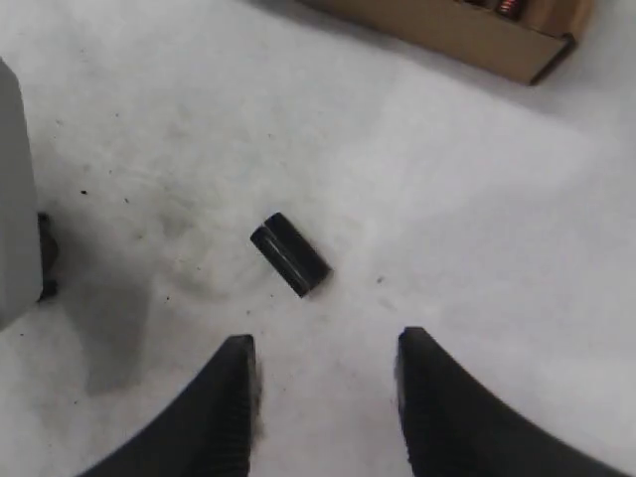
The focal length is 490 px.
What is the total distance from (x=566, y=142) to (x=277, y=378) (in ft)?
0.53

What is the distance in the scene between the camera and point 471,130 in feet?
0.70

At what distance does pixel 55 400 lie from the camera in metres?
0.24

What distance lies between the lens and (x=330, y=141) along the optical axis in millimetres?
220

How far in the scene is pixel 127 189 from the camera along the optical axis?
231 mm

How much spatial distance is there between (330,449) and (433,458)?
14.5cm

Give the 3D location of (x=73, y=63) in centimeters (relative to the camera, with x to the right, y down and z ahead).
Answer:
(-11.8, -7.3, 23.4)

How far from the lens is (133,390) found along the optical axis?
231 millimetres

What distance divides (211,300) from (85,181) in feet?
0.27

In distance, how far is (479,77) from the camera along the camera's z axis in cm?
21.2

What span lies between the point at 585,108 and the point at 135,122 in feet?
0.66

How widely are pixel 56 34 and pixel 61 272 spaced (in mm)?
114

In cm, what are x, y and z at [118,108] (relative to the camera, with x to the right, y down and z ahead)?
(-9.5, -5.1, 23.2)

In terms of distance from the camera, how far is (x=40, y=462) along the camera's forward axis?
23.7 cm

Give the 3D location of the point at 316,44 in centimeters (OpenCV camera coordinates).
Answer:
(-0.2, -7.8, 22.0)

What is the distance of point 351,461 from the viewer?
219mm

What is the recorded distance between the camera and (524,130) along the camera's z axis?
0.21 meters

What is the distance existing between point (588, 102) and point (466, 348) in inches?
4.56
